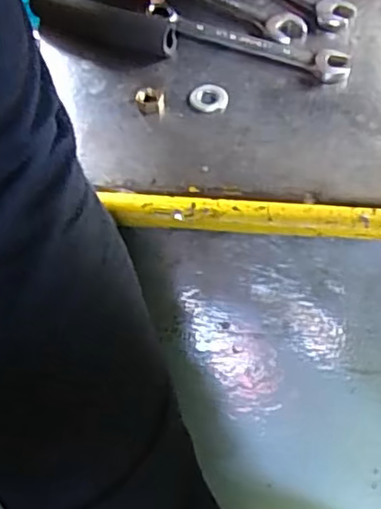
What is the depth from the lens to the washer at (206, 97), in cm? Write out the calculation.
Edges: (187, 99), (228, 99)
Actual size across the view ≈ 2.4 cm
Size in pixels = 228 - 187 = 41 px
Focal length ≈ 600 px
Depth = focal length · actual size / size in pixels = 600 · 2.4 / 41 = 35.1 cm
